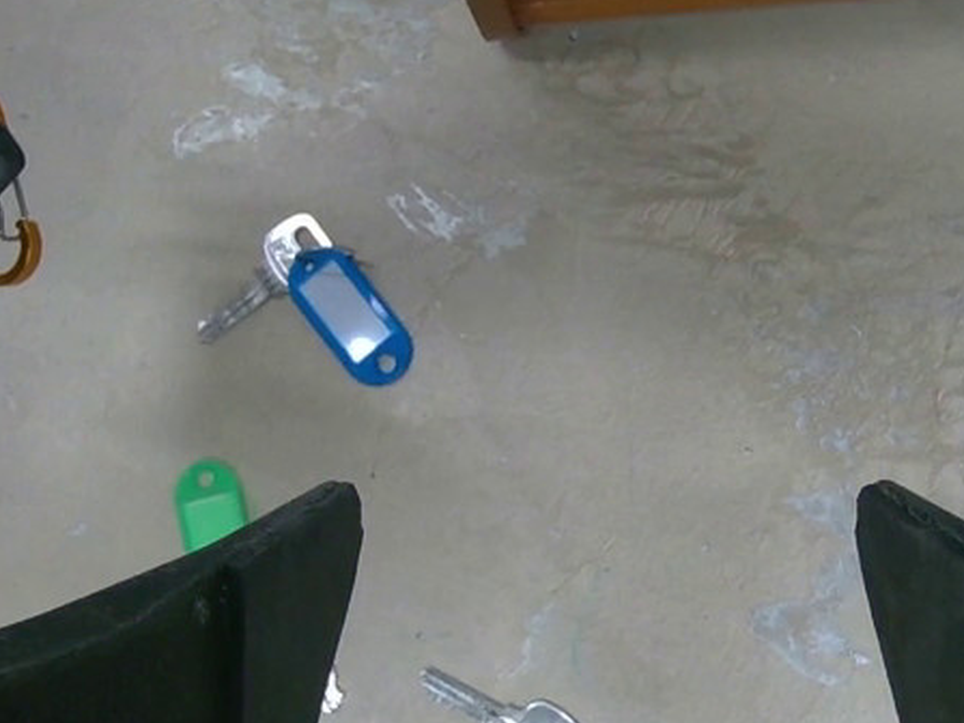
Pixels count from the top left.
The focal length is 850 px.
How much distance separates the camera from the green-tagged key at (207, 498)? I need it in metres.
0.266 metres

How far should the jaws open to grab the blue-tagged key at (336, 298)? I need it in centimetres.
2.2 centimetres

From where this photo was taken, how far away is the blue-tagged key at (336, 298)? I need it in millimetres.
264 millimetres

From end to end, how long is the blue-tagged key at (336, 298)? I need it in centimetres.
5.0 centimetres

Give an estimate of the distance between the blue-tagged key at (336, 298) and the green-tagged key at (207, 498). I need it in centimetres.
7.5 centimetres

